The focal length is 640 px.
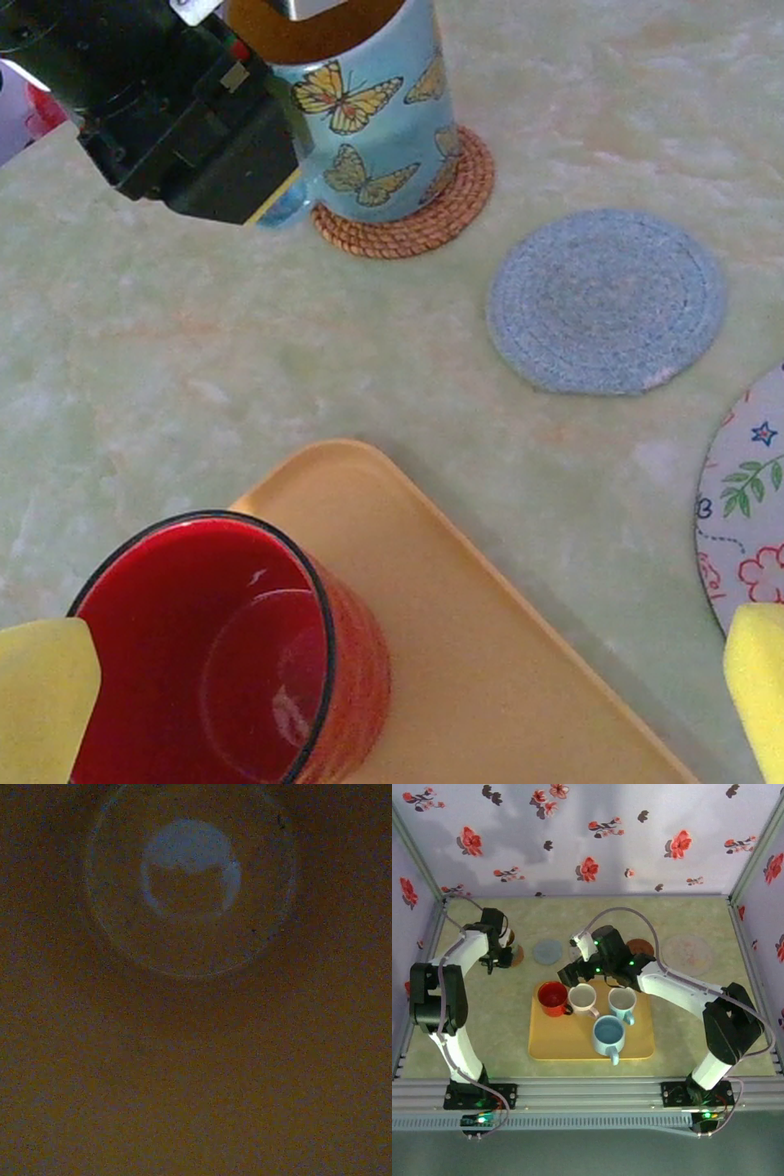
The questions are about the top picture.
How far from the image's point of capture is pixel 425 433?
0.293 m

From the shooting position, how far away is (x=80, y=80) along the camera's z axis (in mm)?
206

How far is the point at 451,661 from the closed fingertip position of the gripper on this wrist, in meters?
0.164

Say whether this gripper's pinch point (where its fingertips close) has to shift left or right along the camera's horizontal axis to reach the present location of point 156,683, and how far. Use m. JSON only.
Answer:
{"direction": "left", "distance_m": 0.087}

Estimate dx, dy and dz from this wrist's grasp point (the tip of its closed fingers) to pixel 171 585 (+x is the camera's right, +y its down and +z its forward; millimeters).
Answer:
(-78, 30, 126)

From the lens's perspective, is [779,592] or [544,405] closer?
[779,592]

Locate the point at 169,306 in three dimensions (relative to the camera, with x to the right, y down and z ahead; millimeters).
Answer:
(-129, -49, 368)

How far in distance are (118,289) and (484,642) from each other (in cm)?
29.2

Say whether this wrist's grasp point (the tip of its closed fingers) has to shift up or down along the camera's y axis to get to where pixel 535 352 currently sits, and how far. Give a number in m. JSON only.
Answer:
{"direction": "up", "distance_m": 0.055}

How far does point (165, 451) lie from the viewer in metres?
0.321

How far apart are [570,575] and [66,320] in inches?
12.56

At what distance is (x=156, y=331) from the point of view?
1.184 ft

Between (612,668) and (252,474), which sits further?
(252,474)

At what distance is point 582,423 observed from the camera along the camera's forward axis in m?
0.278

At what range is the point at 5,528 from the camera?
32.2 cm

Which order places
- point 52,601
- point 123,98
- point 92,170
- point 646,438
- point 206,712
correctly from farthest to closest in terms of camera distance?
point 92,170 → point 52,601 → point 646,438 → point 206,712 → point 123,98

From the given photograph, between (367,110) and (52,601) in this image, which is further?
(52,601)

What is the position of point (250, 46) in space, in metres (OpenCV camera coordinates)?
(-0.051, -0.124, 0.228)

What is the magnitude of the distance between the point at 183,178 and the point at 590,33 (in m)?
0.291

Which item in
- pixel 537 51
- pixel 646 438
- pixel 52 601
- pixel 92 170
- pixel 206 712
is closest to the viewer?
pixel 206 712

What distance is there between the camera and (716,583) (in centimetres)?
23.4

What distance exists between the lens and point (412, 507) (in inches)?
10.66

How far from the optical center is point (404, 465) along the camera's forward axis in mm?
288

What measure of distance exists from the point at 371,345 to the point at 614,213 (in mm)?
140

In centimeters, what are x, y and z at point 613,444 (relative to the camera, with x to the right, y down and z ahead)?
(9.4, 2.3, 27.0)

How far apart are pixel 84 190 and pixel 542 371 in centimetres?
34.4

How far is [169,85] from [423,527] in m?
0.192
